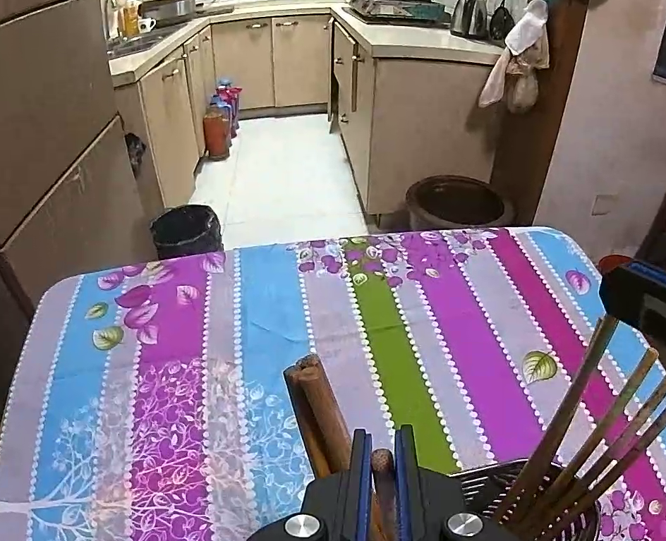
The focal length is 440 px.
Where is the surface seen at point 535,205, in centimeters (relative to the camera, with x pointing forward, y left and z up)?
(147.3, -73.8, 25.7)

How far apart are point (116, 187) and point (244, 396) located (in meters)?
0.86

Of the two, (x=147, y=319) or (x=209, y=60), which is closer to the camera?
(x=147, y=319)

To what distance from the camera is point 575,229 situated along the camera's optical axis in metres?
1.56

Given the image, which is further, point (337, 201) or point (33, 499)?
point (337, 201)

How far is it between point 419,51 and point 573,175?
704mm

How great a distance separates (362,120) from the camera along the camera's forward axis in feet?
5.67

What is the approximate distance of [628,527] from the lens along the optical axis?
27.5cm

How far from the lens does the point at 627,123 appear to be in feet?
4.10

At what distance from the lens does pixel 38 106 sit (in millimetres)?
645

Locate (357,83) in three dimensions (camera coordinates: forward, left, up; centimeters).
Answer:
(174.4, -8.7, 80.5)

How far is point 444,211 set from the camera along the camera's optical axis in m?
1.61

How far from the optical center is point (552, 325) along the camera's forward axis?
46.6 cm

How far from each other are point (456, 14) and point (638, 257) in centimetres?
136.8

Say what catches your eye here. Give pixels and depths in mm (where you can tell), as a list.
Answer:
- brown wooden utensil handle [382,502]
- striped tablecloth [213,382]: 416 mm
- brown pot [456,202]: 1628 mm
- black bin [186,231]

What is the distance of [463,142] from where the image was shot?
1.61 m

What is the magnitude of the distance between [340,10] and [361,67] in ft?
3.21

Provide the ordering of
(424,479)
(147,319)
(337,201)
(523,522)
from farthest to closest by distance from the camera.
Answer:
(337,201) → (147,319) → (523,522) → (424,479)
